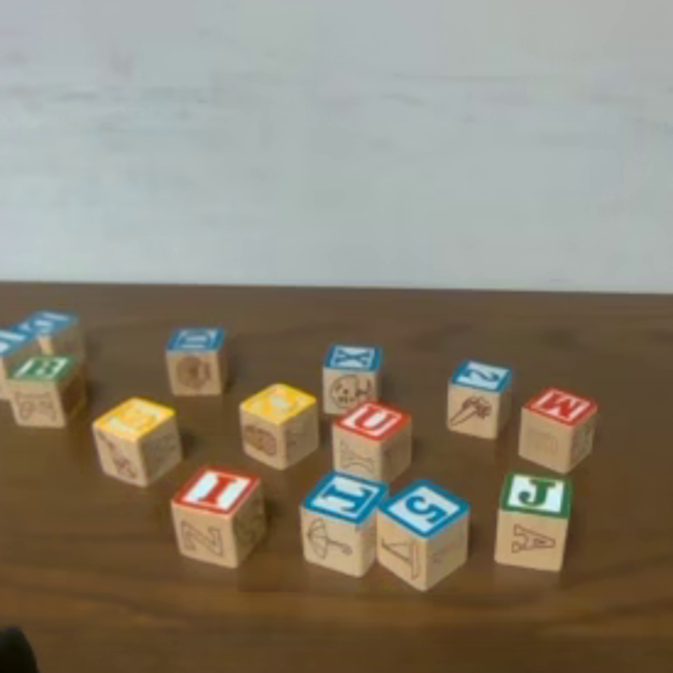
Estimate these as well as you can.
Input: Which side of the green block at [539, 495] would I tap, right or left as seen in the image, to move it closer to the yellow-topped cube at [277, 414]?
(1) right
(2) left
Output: (1) right
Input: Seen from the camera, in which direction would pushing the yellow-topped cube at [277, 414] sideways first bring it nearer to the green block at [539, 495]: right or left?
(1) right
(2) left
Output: (1) right
